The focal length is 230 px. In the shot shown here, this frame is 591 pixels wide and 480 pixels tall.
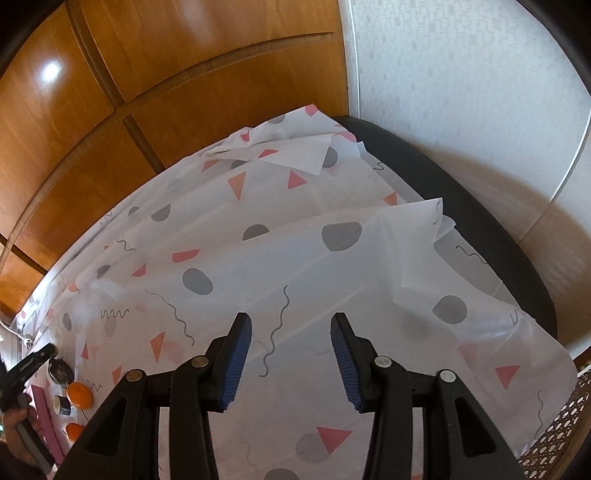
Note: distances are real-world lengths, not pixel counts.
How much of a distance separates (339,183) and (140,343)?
31.0 cm

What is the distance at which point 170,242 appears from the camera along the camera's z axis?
26.0 cm

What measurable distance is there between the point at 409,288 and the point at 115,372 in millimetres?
334

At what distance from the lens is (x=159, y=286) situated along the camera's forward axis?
213mm

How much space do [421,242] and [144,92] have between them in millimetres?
402

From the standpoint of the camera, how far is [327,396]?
15.8 centimetres

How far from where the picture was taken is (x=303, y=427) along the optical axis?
0.15 m

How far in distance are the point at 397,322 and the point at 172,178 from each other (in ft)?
1.23

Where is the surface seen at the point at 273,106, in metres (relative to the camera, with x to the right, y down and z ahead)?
(-0.031, -0.266, 0.337)

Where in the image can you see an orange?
(79, 394)

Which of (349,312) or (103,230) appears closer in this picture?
(349,312)

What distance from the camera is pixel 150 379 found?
0.07 m

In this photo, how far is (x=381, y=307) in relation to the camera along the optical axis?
0.18 m

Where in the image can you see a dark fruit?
[59,371]

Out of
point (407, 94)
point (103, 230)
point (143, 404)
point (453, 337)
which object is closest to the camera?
point (143, 404)

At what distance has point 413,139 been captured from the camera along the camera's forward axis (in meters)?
0.31

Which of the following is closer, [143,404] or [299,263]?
[143,404]

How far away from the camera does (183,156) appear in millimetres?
328

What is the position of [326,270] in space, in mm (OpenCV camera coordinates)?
(29, 10, 183)
